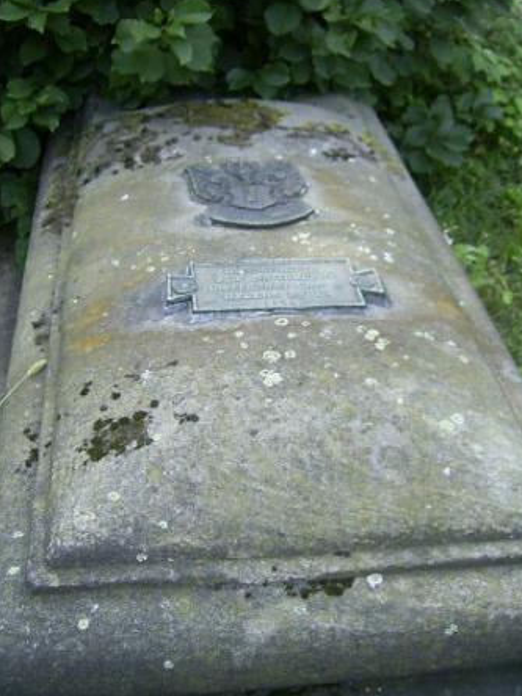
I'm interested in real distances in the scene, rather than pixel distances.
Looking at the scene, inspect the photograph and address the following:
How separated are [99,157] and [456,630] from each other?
1.66 m

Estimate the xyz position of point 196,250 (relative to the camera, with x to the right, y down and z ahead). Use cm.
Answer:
(-15, -22, 204)

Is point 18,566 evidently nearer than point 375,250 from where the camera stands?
Yes

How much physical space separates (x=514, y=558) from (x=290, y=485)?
386mm

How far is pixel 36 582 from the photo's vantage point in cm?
144

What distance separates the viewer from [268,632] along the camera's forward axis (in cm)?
141

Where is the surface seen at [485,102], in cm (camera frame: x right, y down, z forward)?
(89, -97, 352)

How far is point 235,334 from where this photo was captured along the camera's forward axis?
179 centimetres

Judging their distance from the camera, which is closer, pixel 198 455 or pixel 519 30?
pixel 198 455

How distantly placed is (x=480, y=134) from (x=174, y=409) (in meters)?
2.67

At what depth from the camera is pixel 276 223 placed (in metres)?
2.13

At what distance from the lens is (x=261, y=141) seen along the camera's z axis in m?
2.52

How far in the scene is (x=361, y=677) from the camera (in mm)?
1473

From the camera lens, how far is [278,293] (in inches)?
74.0

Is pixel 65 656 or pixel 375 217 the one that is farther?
pixel 375 217

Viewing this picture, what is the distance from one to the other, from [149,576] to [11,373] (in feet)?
2.26

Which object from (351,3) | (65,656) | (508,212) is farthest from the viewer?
(508,212)

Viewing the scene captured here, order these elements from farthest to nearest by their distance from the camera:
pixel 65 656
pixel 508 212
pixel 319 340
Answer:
pixel 508 212, pixel 319 340, pixel 65 656

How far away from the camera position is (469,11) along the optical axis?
10.3ft

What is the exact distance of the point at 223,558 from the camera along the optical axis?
1.47 metres

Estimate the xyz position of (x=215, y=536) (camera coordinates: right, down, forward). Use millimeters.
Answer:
(-74, 306, 1476)

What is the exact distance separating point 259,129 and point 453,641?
1.62 meters

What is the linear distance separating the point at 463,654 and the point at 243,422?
526mm
